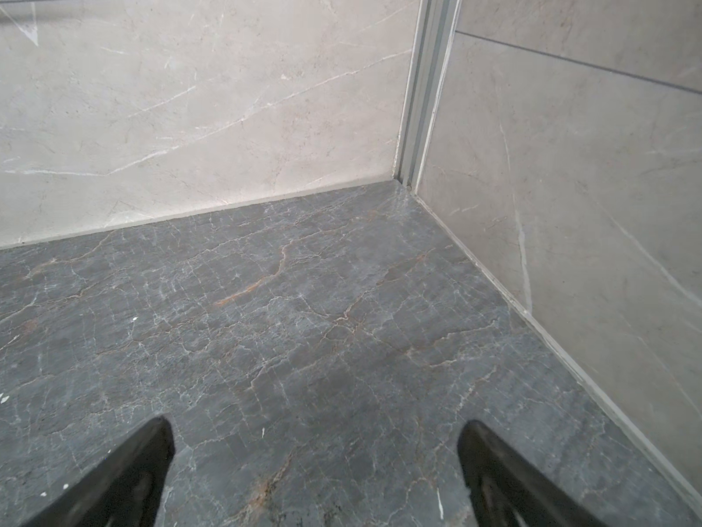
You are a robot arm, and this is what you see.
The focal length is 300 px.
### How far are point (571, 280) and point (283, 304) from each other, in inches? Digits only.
11.5

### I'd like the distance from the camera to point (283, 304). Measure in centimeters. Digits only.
30.4

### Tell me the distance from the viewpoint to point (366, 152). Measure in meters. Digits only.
0.482

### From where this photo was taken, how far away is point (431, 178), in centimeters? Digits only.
49.6

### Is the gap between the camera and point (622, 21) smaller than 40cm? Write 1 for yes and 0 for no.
1

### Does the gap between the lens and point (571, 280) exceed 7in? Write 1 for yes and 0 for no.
1

